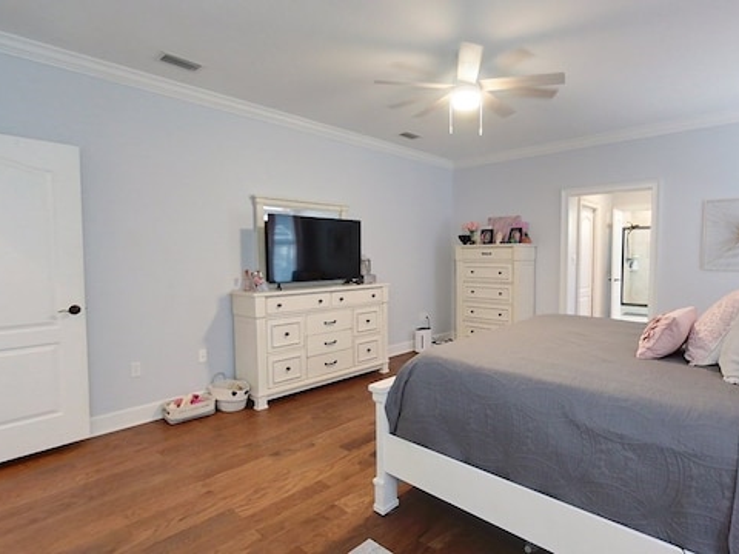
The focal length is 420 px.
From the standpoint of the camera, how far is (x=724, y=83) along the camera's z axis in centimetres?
297

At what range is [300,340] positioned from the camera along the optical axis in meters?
3.84

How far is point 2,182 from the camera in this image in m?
2.75

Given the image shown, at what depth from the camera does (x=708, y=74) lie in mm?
2819

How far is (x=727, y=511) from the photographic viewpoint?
110 cm

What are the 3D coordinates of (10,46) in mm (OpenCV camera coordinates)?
(-2160, -1398, 2816)

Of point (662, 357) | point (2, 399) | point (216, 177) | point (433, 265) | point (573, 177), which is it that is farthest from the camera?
point (433, 265)

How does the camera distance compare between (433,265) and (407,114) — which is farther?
(433,265)

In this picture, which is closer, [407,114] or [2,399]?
[2,399]

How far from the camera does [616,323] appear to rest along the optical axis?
270cm

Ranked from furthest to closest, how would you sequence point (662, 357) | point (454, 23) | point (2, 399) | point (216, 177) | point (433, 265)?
1. point (433, 265)
2. point (216, 177)
3. point (2, 399)
4. point (454, 23)
5. point (662, 357)

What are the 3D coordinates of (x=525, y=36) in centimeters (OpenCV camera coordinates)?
(92, -141, 241)

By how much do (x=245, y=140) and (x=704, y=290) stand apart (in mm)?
4552

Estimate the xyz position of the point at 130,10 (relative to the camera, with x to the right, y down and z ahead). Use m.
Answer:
(-1.25, -1.42, 2.39)

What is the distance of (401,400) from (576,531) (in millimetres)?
889

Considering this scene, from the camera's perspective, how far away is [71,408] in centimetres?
300

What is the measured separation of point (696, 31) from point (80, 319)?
13.8 feet

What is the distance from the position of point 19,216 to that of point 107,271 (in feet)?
1.94

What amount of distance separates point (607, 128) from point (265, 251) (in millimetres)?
3632

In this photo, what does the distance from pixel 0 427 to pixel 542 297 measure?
195 inches

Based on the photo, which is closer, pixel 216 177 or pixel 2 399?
pixel 2 399

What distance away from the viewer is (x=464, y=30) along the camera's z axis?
7.77 ft

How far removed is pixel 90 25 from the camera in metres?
2.59
